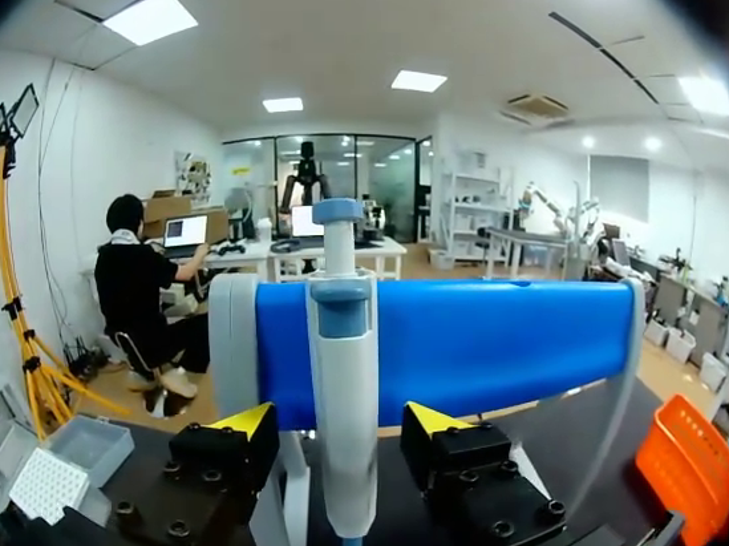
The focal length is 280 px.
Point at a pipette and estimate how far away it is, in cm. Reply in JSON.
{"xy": [344, 367], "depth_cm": 8.9}
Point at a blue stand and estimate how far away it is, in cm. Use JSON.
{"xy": [498, 346], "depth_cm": 12.2}
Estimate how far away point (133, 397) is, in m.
1.378
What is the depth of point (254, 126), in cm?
474.7
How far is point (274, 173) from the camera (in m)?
5.179
